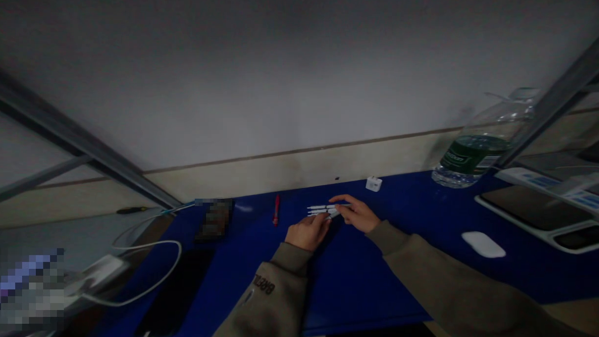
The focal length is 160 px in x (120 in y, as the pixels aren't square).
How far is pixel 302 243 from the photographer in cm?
32.4

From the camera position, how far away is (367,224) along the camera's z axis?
32.6 cm

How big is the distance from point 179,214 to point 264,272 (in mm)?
432

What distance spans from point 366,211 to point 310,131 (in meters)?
0.292

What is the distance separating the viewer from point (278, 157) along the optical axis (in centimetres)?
51.6

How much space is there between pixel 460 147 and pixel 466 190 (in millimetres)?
193

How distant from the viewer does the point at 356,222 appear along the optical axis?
336 mm

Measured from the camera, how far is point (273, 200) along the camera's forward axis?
20.74 inches

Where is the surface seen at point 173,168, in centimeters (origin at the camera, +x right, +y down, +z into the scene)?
(-36.1, 0.0, 48.1)

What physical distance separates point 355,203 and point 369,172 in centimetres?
22.8

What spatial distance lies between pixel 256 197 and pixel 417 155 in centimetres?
56.8

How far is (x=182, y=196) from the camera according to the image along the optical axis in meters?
0.592

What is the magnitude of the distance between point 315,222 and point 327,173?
0.804ft

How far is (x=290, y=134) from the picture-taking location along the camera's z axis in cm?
42.4

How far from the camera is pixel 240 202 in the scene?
0.548 metres

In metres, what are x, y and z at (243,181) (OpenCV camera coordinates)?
(-0.187, 0.058, 0.549)

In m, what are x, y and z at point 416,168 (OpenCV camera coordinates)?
(0.406, 0.001, 0.531)

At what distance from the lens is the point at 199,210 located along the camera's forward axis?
0.549 meters
